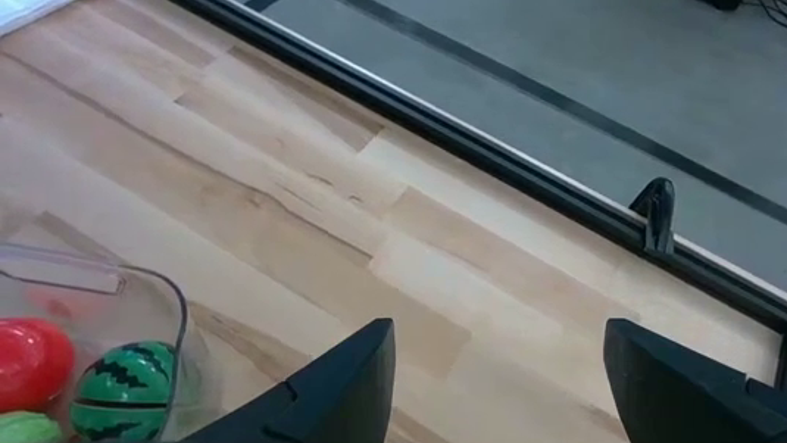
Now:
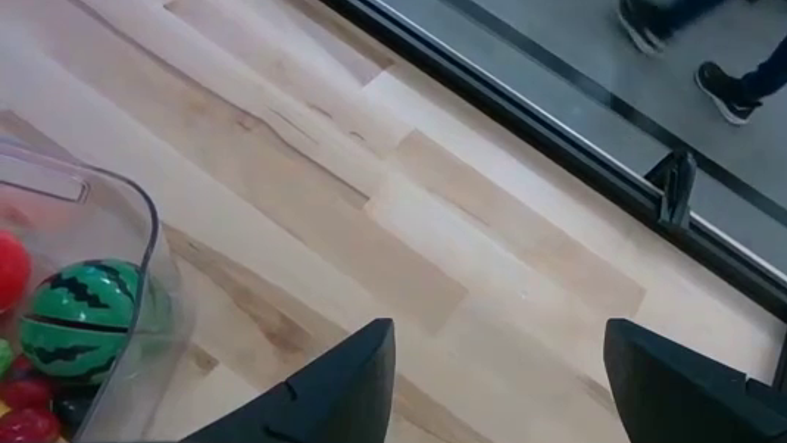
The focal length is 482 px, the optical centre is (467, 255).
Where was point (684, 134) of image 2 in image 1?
[678, 147]
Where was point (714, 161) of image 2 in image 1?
[711, 170]
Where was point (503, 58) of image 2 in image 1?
[493, 92]
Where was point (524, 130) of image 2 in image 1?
[510, 177]
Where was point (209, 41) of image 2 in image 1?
[216, 128]
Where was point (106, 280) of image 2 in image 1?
[142, 361]
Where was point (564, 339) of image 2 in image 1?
[566, 371]
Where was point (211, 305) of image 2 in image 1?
[236, 372]
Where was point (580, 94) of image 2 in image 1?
[571, 119]
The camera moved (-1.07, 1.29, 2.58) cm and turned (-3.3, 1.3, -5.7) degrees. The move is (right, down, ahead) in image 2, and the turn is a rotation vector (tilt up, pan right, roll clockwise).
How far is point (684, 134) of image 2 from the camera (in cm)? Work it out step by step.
Same point in image 1: (678, 147)
Lens distortion: small
With the camera's turn undone = (678, 147) rotated by (3.3, -1.3, 5.7) degrees = (679, 140)
Disparity in y = 140 - 134 = 6 px, too small to triangulate
Depth ≈ 173.4 cm
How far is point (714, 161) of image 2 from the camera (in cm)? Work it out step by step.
Same point in image 1: (711, 170)
Lens distortion: small
With the camera's turn undone = (711, 170) rotated by (3.3, -1.3, 5.7) degrees = (708, 166)
Disparity in x = 708 - 714 = -6 px, too small to triangulate
Depth ≈ 171.2 cm
